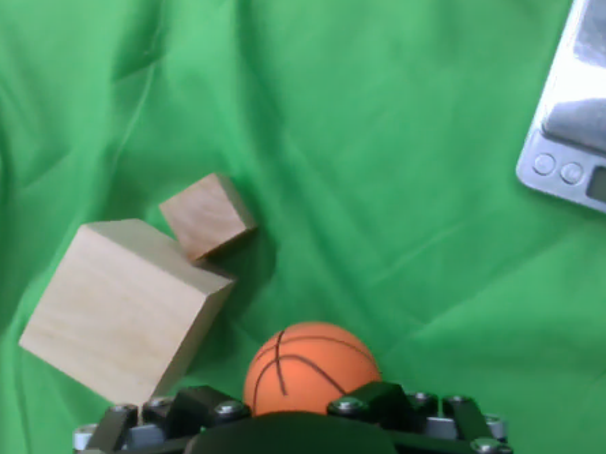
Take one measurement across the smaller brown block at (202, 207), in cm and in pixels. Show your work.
Actual size ≈ 3.1 cm
Opposite edges: (189, 187), (225, 244)
Size in pixels = √((225 - 189)² + (244 - 187)²) = 67 px
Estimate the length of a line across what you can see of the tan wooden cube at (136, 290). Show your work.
Actual size ≈ 7.6 cm
Opposite edges: (83, 384), (168, 236)
Size in pixels = √((168 - 83)² + (384 - 236)²) = 171 px
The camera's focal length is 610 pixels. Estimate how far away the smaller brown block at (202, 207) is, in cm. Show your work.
Distance = focal length × actual size / size in pixels = 610 × 3.1 / 67 = 28.2 cm
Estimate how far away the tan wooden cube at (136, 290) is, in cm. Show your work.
Distance = focal length × actual size / size in pixels = 610 × 7.6 / 171 = 27.1 cm
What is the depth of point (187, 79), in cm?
30.3
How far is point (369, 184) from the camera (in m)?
0.295
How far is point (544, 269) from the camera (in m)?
0.286
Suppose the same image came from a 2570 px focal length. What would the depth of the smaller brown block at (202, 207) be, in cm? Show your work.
Distance = focal length × actual size / size in pixels = 2570 × 3.1 / 67 = 118.9 cm
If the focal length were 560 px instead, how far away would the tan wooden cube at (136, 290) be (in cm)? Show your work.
Distance = focal length × actual size / size in pixels = 560 × 7.6 / 171 = 24.9 cm
